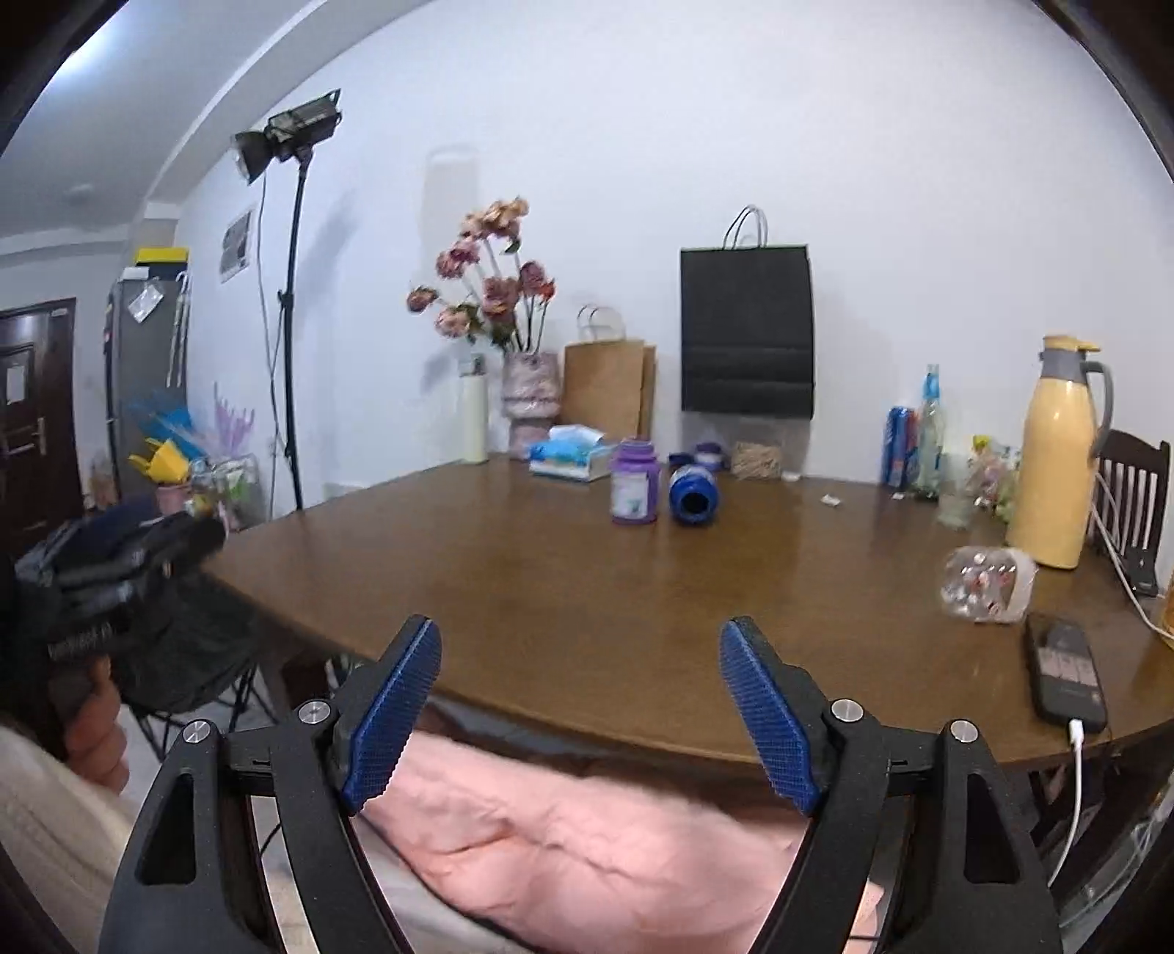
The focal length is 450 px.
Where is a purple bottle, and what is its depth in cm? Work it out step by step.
Pixel: (633, 461)
Endpoints: (610, 481), (659, 481)
Size in pixels = 659 - 610 = 49 px
Actual size ≈ 6.0 cm
Depth = focal length * actual size / size in pixels = 450 * 6.0 / 49 = 55.1 cm
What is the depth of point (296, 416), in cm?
144.2
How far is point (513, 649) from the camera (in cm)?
29.8
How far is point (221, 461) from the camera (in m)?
1.600
